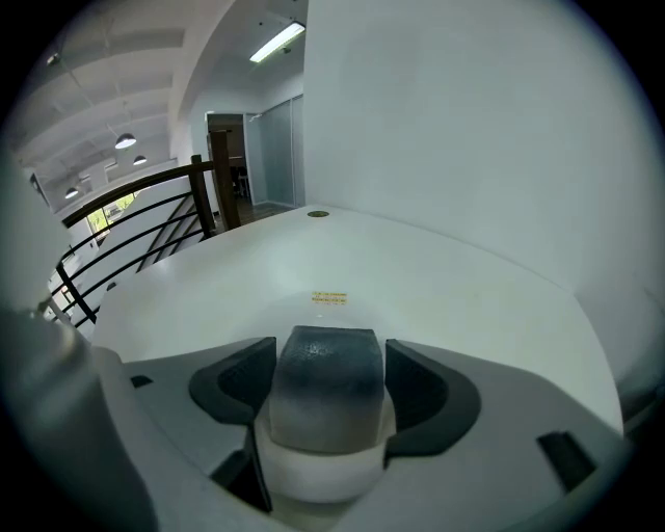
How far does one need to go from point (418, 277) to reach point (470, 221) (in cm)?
23.7

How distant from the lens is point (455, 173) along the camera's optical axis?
0.255 meters

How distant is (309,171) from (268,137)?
4.576m

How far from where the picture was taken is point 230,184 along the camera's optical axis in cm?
132.1

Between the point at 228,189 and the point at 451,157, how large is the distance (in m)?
1.769

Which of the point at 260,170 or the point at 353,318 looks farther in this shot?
the point at 260,170

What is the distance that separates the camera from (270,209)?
158.47 inches

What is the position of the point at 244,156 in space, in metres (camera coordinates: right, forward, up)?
(-2.570, 3.768, 3.222)

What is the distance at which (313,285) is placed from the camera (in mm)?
189

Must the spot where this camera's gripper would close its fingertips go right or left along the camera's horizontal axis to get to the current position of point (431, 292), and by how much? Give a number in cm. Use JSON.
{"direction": "right", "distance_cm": 13.5}

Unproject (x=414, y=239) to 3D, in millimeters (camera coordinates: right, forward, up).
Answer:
(174, 304, 52)

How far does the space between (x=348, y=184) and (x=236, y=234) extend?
1.096 feet

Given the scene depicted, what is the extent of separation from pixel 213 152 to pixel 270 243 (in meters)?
1.589

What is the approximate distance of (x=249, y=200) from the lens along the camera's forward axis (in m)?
4.731

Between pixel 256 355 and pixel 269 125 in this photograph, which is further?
pixel 269 125

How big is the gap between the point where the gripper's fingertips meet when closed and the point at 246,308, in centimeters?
9.8

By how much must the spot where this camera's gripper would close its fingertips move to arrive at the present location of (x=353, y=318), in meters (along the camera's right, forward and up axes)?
(0.029, 0.040, 0.000)

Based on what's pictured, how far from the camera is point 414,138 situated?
27.3 centimetres

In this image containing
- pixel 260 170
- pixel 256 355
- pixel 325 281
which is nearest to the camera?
pixel 256 355

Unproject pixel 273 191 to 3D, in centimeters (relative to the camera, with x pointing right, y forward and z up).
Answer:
(-172.4, 431.7, 219.4)

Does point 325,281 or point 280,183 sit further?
point 280,183

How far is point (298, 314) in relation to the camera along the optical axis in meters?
0.149

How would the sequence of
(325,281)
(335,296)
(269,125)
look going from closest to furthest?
(335,296) < (325,281) < (269,125)

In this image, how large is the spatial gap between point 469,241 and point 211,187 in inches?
187.81

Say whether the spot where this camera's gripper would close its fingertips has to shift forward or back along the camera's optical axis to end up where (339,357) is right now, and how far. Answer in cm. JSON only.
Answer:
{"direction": "back", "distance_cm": 2.7}

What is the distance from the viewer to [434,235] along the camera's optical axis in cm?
32.9

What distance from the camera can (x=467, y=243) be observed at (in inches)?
11.77
